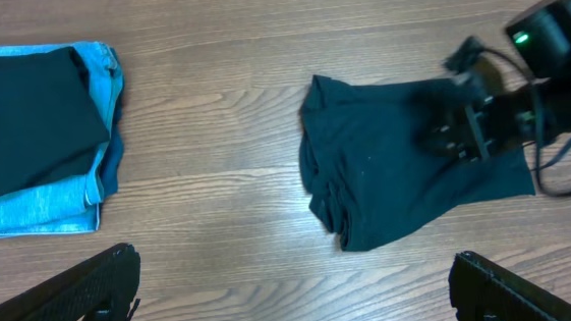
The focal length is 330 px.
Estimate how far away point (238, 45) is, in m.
0.53
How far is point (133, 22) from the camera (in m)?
0.54
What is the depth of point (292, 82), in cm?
52.3
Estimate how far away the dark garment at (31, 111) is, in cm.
38.9
